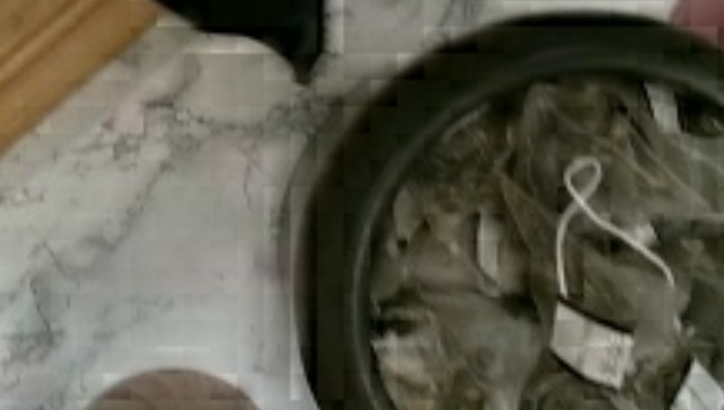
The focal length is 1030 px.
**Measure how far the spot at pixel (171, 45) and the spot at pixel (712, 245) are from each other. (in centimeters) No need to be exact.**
Approximately 22 cm.

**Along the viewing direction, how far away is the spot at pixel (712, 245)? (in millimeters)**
The depth is 284 mm.

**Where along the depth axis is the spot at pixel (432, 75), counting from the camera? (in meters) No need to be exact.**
It's 0.28 m away.

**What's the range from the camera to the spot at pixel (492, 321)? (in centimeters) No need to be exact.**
Roughly 27 cm.

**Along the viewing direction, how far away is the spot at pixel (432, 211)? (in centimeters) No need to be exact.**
Around 29 cm.

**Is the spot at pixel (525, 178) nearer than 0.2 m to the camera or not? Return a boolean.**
False

